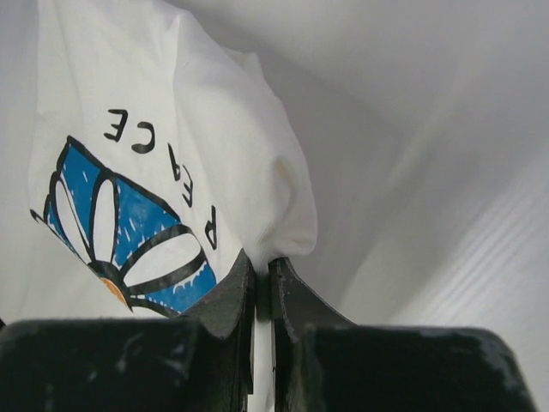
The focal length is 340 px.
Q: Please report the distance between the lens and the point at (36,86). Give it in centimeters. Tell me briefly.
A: The depth is 29.7 centimetres.
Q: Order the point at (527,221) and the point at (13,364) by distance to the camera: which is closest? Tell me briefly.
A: That would be the point at (13,364).
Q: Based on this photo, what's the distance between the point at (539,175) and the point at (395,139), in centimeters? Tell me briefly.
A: About 6.7 centimetres.
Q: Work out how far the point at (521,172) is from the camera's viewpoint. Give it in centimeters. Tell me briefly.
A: About 15.8 centimetres from the camera.
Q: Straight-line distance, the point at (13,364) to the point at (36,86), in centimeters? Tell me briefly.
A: About 34.8 centimetres apart.
